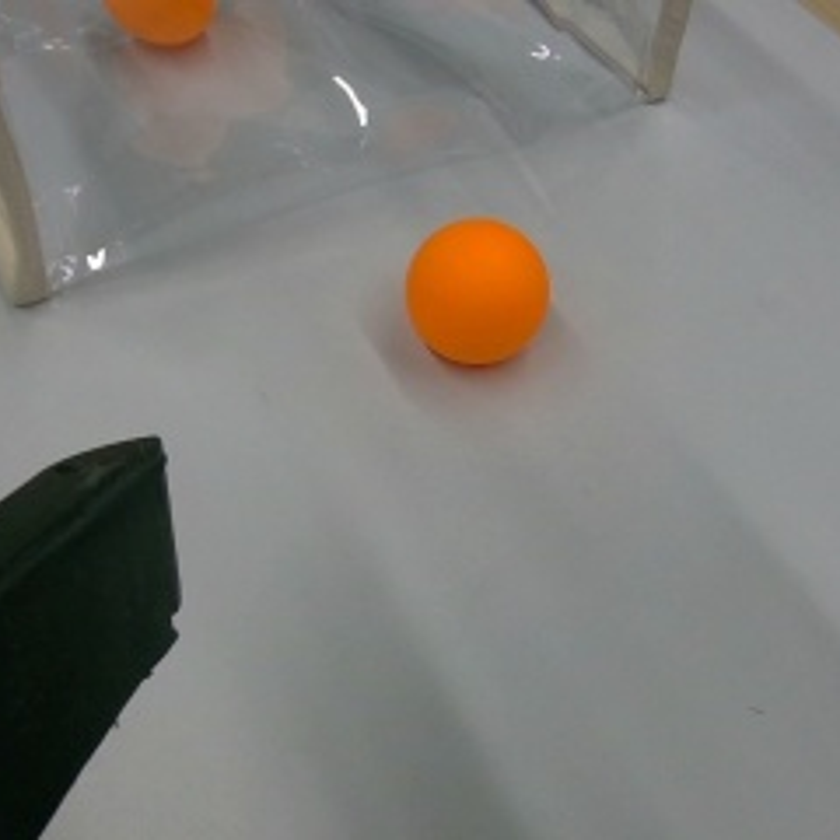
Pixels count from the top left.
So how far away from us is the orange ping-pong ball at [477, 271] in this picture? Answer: 19.8 cm
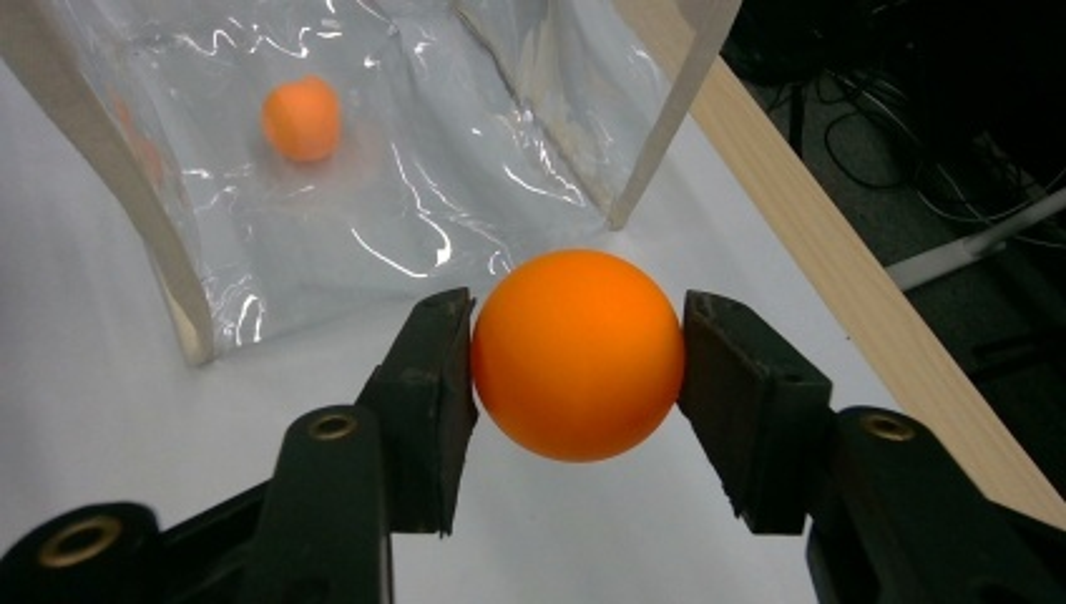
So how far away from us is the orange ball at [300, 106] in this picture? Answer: 27.8 cm
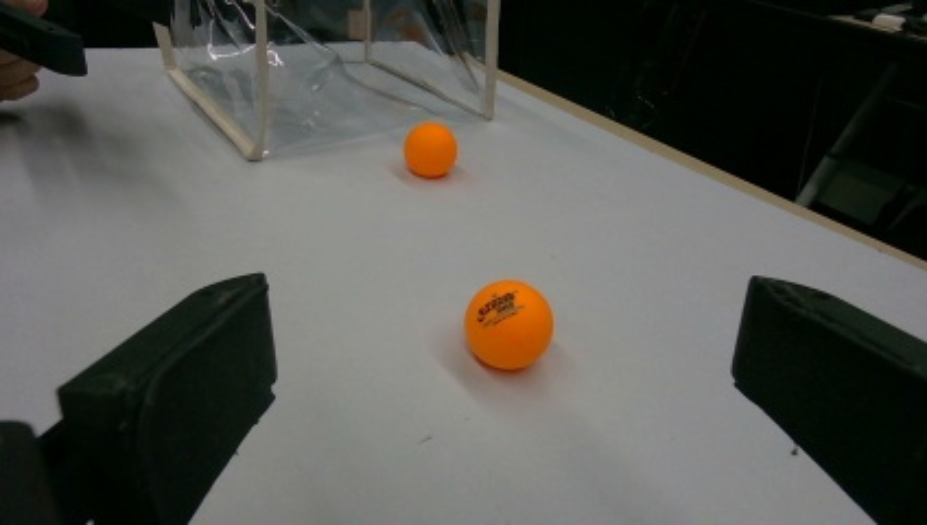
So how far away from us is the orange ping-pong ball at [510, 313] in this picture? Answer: 19.8 cm
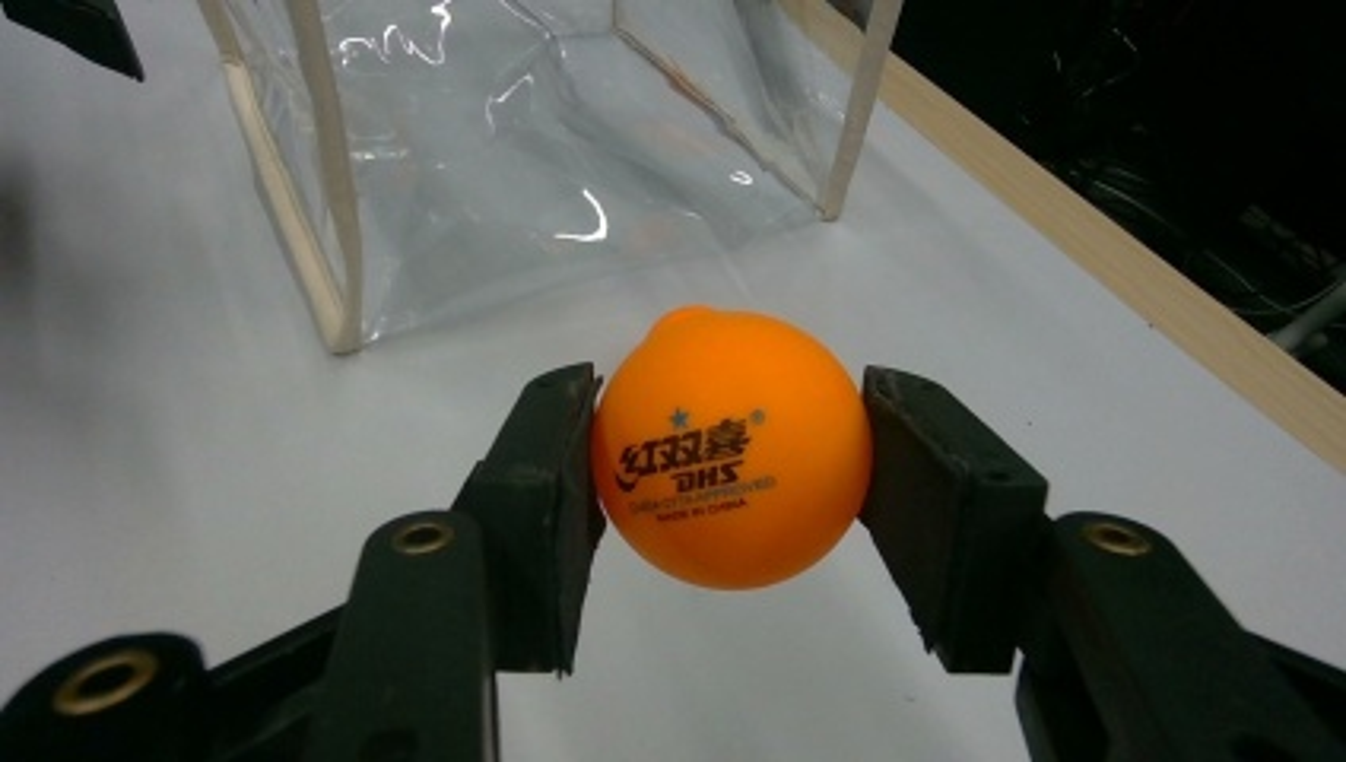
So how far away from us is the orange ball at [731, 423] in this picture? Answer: 7.1 cm
